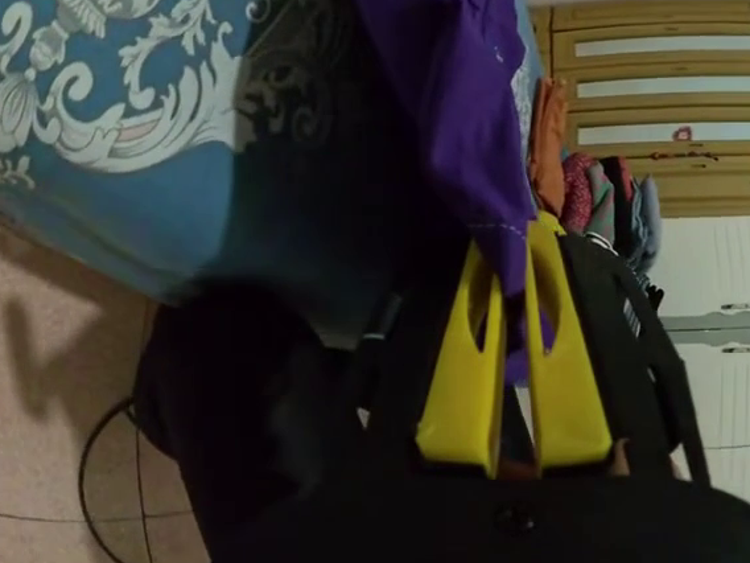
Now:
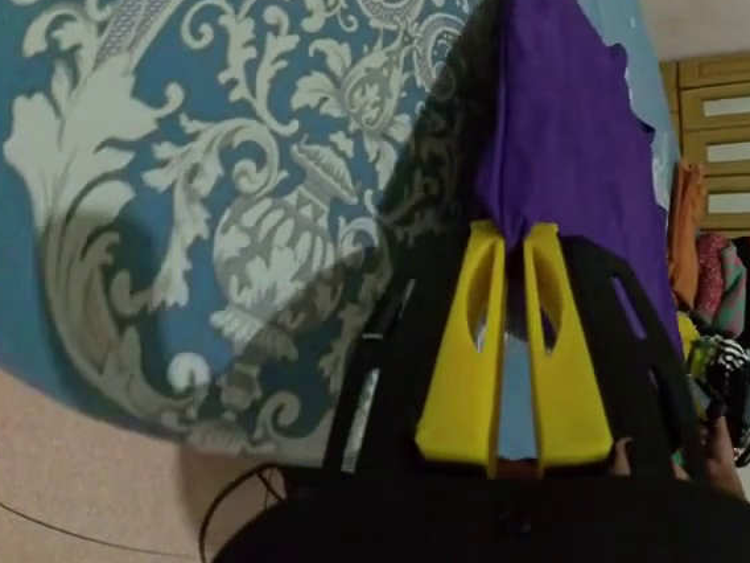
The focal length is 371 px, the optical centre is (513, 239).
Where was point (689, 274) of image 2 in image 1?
[554, 181]
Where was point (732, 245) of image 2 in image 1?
[598, 163]
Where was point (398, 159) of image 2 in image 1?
out of view
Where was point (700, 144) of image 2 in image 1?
[570, 82]
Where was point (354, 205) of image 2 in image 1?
out of view
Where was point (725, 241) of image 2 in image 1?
[592, 160]
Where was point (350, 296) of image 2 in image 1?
[164, 9]
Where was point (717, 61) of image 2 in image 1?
[589, 6]
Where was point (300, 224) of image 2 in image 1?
out of view
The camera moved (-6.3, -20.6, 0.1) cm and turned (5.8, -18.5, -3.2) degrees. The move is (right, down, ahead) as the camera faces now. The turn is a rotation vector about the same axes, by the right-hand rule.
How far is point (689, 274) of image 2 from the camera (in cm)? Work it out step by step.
Match in image 1: (554, 181)
Lens distortion: too large to triangulate
Depth ~ 139.1 cm
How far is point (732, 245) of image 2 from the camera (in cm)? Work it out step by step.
Match in image 1: (598, 163)
Lens distortion: too large to triangulate
Depth ~ 176.2 cm
